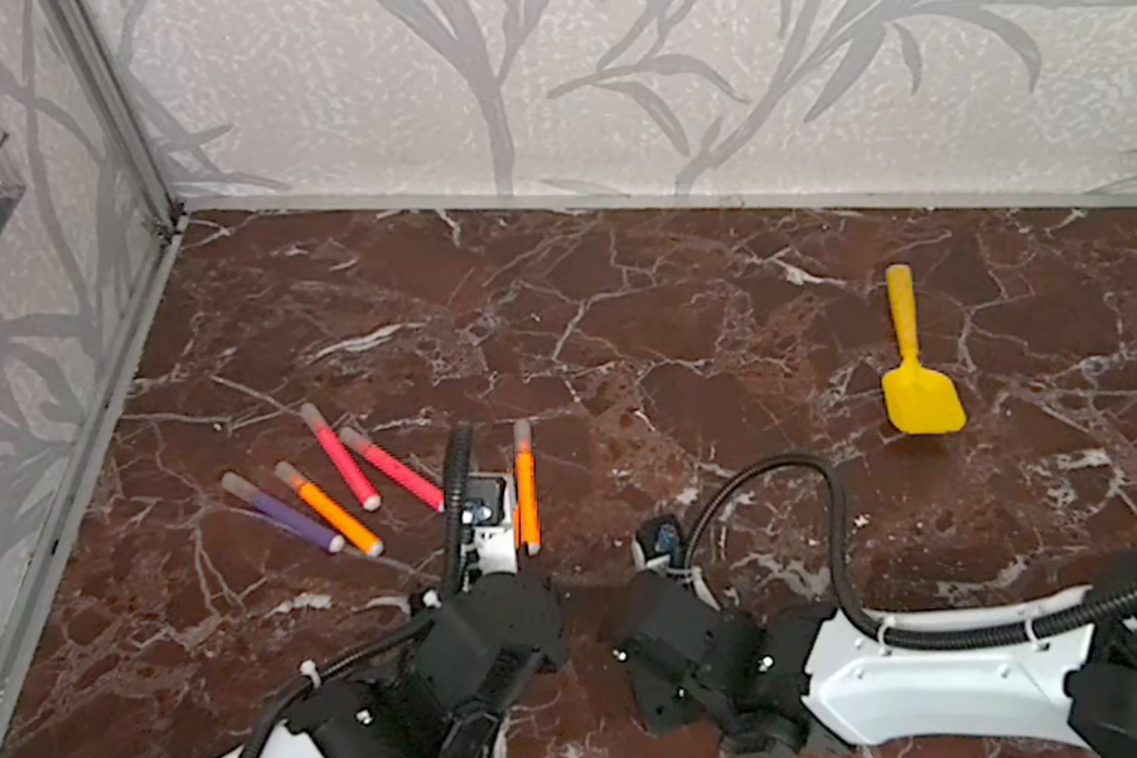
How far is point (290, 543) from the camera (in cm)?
97.3
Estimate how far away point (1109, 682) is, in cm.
47.4
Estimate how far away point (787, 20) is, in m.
1.106
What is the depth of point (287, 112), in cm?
118.2
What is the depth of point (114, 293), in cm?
119.3
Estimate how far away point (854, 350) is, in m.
1.111
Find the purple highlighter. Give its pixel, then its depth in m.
(238, 488), 1.001 m
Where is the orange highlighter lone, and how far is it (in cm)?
(368, 541), 96.4 cm
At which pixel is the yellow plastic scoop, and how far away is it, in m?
(920, 399), 1.060 m
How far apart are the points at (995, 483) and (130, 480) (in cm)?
79.7
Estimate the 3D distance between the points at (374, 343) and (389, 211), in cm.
18.7
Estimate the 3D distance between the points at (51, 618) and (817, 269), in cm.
79.3
